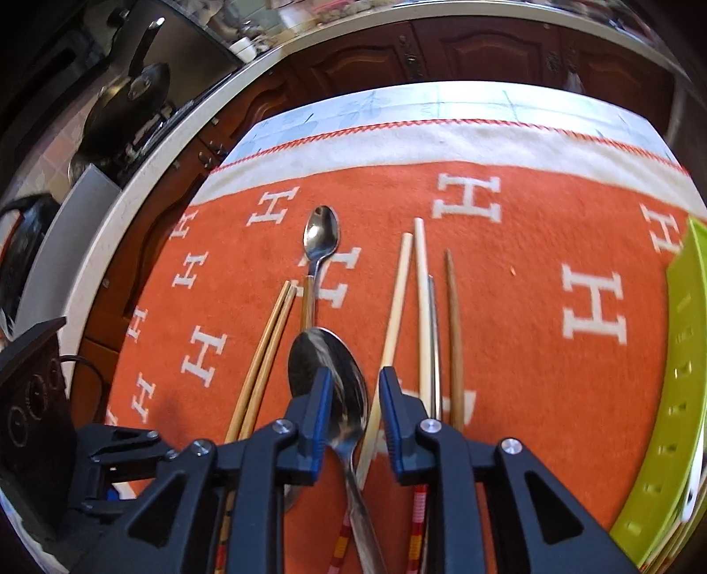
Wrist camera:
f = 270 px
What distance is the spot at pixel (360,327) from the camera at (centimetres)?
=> 15.3cm
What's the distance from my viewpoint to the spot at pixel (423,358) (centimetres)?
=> 13.0cm
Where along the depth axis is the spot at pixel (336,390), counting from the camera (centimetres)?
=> 12.1cm
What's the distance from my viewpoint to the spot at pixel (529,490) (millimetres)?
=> 50mm
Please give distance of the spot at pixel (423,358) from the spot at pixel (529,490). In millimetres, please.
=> 85mm
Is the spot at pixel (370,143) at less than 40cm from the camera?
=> yes
